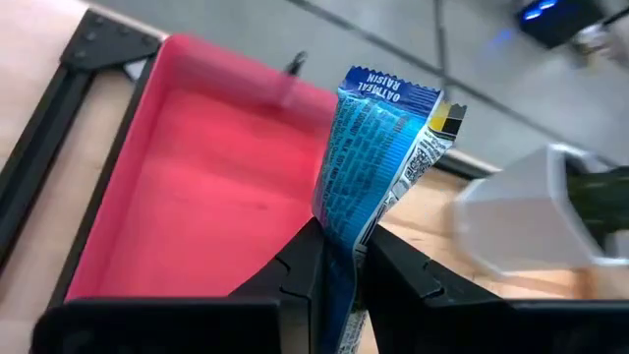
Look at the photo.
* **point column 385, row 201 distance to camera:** 0.083 metres.
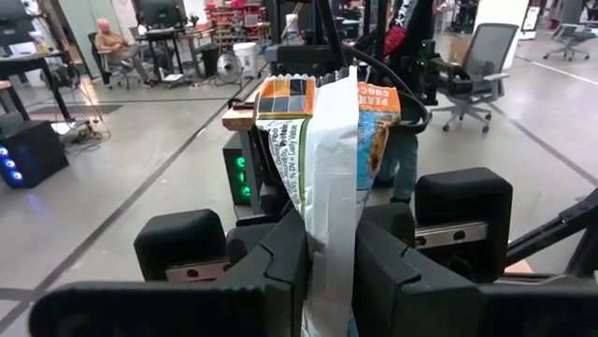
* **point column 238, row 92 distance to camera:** 4.784 metres.
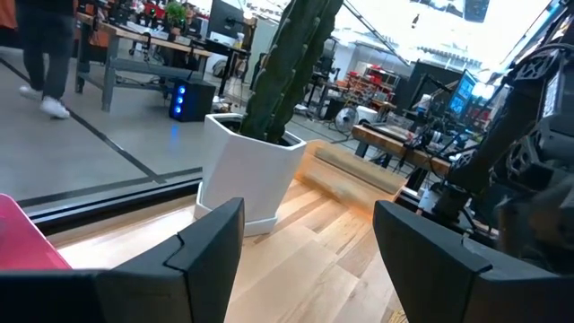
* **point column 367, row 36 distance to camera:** 4.890 metres.
